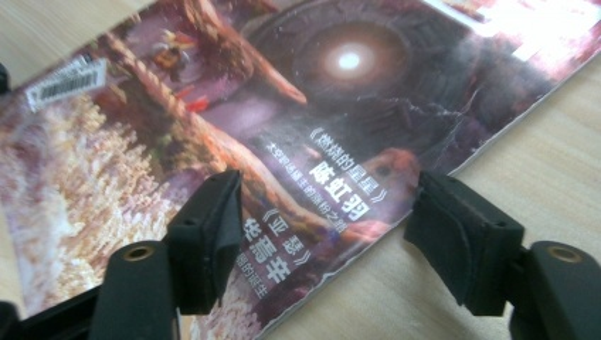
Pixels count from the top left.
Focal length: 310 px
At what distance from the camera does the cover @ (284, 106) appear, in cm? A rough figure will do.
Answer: 12 centimetres
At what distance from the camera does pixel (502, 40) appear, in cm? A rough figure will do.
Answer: 13 centimetres
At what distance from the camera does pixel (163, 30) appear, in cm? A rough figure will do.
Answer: 17 centimetres
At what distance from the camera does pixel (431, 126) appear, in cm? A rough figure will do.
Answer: 11 centimetres
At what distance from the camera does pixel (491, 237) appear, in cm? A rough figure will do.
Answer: 6 centimetres
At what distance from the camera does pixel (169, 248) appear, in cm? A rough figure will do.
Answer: 6 centimetres
